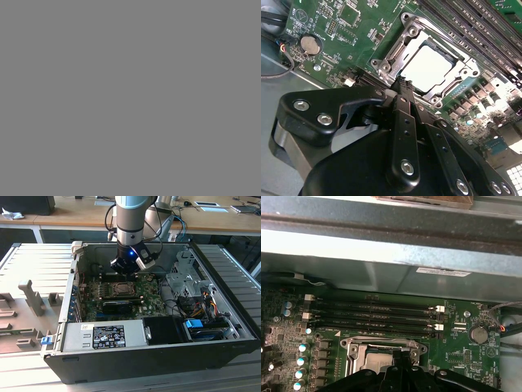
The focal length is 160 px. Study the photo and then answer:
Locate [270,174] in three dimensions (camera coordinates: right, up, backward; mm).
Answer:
(-86, -55, -114)

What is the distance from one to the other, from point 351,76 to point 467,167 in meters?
0.137

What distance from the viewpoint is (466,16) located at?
14.2cm

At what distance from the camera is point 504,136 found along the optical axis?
203mm

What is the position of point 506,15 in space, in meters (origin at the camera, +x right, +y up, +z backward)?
(0.096, 0.068, -0.133)

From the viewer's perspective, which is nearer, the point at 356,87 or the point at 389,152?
the point at 389,152

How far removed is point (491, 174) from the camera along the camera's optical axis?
0.084m

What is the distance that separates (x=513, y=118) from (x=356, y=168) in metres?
0.221

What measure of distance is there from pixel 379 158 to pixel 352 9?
139 millimetres

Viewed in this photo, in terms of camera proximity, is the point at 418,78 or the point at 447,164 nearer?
the point at 447,164

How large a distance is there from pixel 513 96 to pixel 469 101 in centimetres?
5.0

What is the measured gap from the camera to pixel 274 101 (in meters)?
0.152

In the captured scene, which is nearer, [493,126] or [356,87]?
[356,87]

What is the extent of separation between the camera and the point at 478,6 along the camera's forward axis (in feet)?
0.449

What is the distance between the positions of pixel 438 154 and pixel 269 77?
172 mm

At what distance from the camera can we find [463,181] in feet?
0.221

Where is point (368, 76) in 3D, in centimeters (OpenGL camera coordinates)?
(-2.6, 2.4, -18.7)

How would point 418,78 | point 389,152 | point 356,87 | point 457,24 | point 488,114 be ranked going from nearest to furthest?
point 389,152
point 356,87
point 457,24
point 418,78
point 488,114

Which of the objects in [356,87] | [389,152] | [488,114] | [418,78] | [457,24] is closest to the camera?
[389,152]

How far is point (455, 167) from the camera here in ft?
0.241

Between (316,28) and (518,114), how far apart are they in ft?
0.795

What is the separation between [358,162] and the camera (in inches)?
2.49

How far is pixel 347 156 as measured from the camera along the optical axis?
63mm
